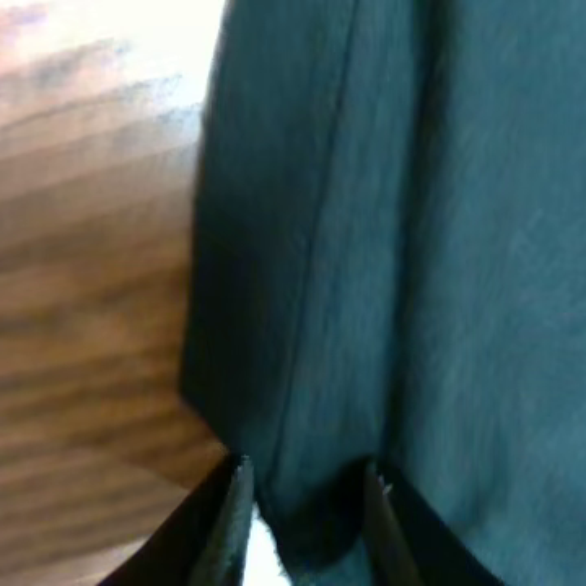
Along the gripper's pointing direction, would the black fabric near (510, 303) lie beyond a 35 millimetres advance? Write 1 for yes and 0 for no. 0
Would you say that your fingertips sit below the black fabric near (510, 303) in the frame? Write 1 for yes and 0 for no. 1
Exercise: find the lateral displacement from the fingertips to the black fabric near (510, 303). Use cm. 3.8 to the right
